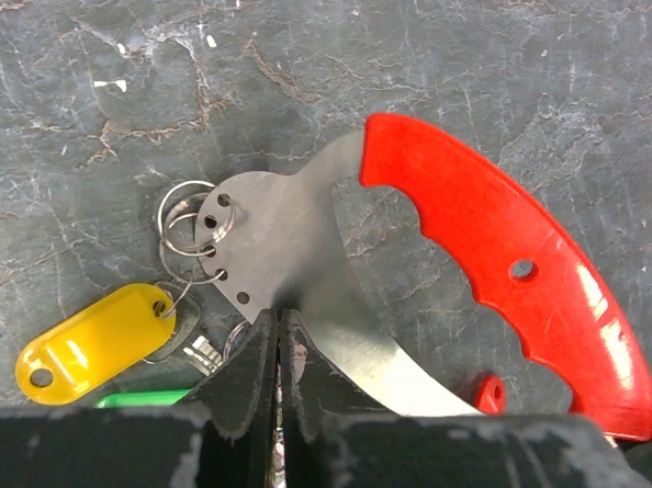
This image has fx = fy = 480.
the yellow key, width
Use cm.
2.1 centimeters
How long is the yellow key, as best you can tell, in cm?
4.9 centimeters
